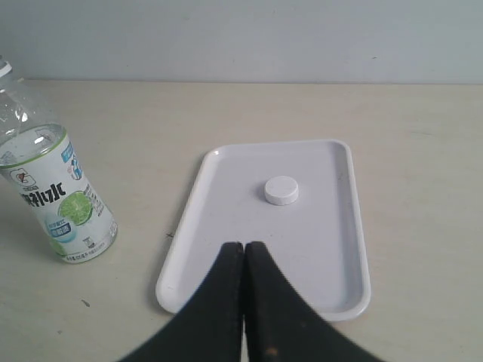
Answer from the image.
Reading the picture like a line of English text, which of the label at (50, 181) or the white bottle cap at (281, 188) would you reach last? the white bottle cap
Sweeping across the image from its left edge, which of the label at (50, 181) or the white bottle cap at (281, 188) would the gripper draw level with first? the label
